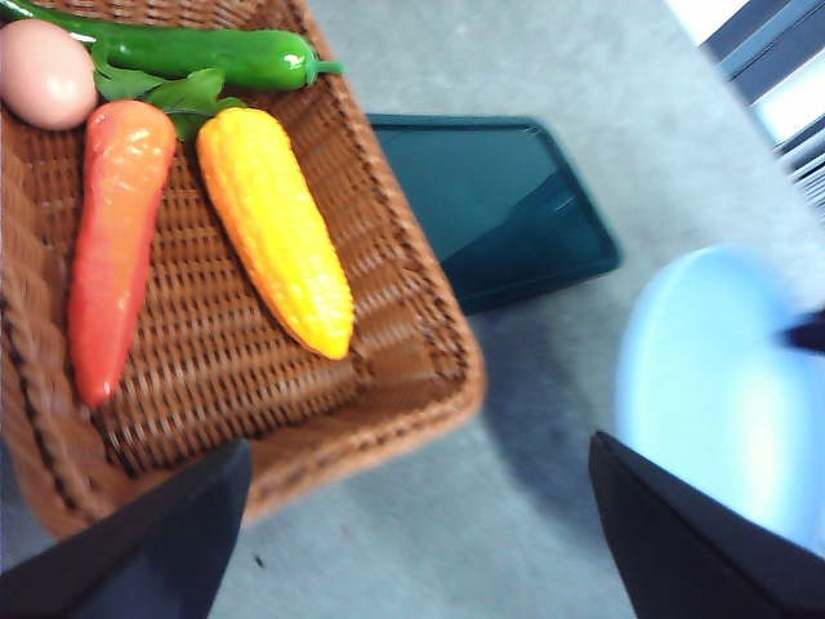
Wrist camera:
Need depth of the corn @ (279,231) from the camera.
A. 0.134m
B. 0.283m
B.
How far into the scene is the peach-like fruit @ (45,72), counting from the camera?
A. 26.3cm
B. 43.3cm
A.
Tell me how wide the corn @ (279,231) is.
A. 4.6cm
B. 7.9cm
A.
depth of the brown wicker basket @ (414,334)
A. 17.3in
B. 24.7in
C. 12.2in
C.
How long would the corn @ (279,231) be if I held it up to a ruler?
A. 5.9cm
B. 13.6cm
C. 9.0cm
B.
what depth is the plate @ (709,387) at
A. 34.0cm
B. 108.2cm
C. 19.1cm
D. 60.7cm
A.
